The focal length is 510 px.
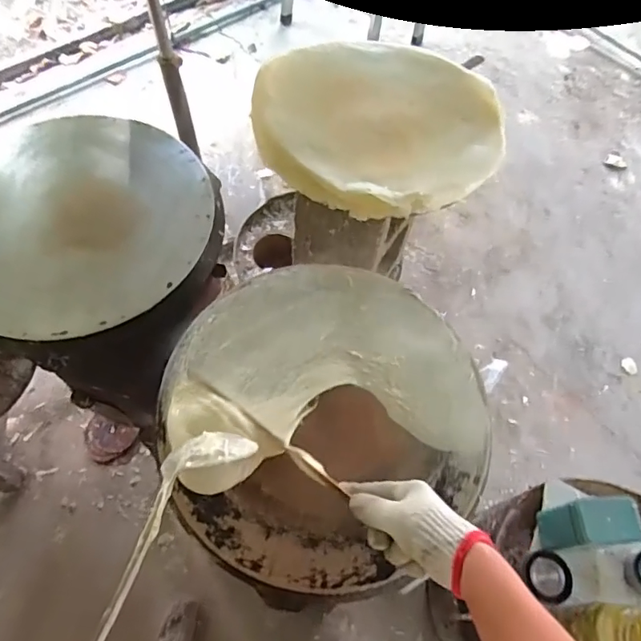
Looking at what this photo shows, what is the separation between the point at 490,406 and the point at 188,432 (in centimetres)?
115.9

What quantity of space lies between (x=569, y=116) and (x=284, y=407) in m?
2.203

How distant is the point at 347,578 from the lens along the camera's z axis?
0.538 metres

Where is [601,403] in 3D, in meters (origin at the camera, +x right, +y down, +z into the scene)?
(0.842, 0.249, 1.523)

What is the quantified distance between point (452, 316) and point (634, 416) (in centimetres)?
60.8

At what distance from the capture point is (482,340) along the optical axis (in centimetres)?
163.3

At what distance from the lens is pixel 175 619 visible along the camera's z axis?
3.816 feet

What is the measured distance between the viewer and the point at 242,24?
244.0 cm

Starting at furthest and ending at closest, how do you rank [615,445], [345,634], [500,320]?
1. [500,320]
2. [615,445]
3. [345,634]

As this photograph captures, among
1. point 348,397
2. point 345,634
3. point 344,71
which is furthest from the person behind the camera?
point 345,634

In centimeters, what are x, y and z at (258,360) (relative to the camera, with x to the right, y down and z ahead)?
(-7.7, 4.9, 62.9)

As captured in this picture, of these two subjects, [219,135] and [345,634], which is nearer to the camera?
[345,634]

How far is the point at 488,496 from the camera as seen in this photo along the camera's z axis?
1.433 metres

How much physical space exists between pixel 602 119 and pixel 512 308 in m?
1.179

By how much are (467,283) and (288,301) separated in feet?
3.865

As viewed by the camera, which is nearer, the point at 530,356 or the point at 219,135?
the point at 530,356

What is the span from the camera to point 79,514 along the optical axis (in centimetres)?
132.5

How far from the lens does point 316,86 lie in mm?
818

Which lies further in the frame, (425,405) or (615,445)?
(615,445)

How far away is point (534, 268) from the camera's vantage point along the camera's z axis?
5.686 feet

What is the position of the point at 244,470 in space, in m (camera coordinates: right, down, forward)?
(-0.084, 0.167, 0.564)

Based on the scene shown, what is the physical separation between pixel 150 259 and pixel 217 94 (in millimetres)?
1771

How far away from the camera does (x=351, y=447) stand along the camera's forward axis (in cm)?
58.1
